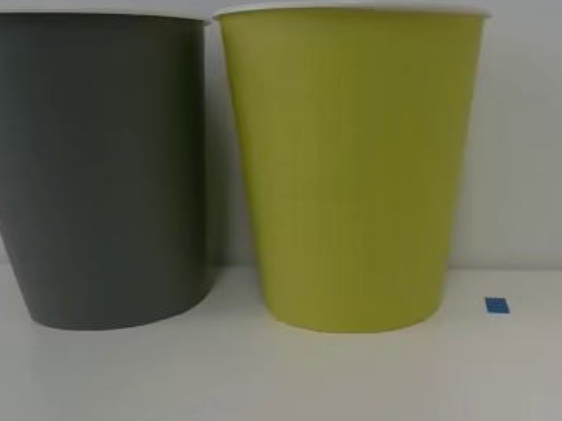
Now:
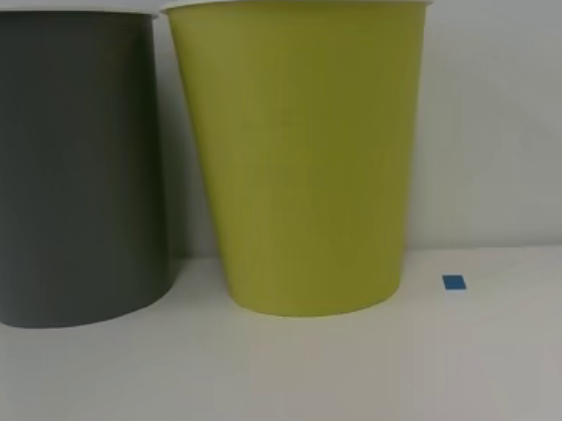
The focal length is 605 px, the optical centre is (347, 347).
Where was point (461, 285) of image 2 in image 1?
[503, 308]
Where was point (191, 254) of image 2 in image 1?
[229, 262]
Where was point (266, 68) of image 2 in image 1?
[315, 77]
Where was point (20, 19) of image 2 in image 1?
[73, 21]
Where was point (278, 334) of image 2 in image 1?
[312, 349]
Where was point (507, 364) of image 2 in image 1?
[550, 396]
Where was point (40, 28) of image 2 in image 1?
[92, 30]
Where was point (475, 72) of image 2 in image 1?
[529, 90]
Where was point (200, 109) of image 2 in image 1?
[246, 117]
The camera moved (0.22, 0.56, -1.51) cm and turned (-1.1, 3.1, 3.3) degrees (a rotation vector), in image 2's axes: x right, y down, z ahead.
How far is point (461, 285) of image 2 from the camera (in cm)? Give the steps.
In image 1: (503, 308)
Lens distortion: small
Corrected for the turn = (503, 308) rotated by (1.1, -3.1, -3.3) degrees = (466, 289)
Disparity in x = 466 - 461 = 5 px, too small to triangulate
Estimated depth: about 55.7 cm
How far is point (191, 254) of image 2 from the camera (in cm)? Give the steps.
In image 1: (229, 262)
Lens distortion: small
Corrected for the turn = (229, 262) rotated by (1.1, -3.1, -3.3) degrees = (189, 257)
Disparity in y = 257 - 254 = 3 px, too small to triangulate
Estimated depth: about 65.7 cm
